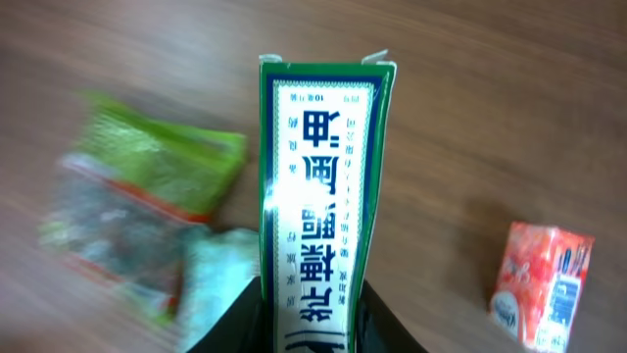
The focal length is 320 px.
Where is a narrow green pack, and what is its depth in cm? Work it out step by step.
Position in the image: (325, 99)
Edges: (260, 201), (377, 201)
Apparent span = 377 - 260 = 117 px
True span ~ 2.7 cm
Depth = focal length * true span / apparent span = 320 * 2.7 / 117 = 7.4 cm
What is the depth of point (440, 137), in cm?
24.6
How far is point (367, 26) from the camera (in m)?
0.261
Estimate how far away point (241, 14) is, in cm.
27.9
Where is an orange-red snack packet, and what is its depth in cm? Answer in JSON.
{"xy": [543, 274], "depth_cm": 18.4}
